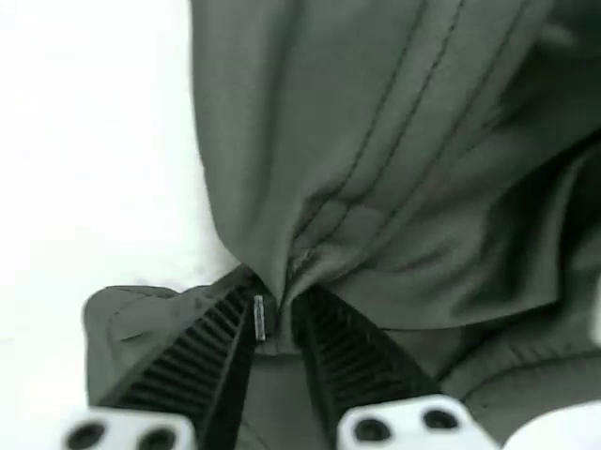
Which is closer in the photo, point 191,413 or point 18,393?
point 191,413

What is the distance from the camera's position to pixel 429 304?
152 mm

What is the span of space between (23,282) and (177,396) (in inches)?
5.63

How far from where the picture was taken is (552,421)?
178 millimetres

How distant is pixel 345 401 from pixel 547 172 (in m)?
0.106

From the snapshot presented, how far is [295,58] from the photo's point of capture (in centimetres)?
13.4

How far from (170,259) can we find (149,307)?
0.022 meters

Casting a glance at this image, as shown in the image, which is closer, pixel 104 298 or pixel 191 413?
pixel 191 413

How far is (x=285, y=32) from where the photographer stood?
0.132 meters

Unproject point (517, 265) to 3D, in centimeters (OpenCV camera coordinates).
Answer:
(7.5, 1.4, 14.6)

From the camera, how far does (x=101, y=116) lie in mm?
170

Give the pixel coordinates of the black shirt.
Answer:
(394, 168)

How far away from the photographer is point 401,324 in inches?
6.05

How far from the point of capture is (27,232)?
0.600ft

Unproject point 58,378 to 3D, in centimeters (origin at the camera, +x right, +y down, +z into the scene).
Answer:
(-11.1, 7.1, 19.6)

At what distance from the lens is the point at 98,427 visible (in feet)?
0.240

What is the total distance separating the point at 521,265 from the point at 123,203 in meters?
0.153

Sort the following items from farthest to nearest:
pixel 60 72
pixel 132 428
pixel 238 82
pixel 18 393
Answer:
pixel 18 393, pixel 60 72, pixel 238 82, pixel 132 428
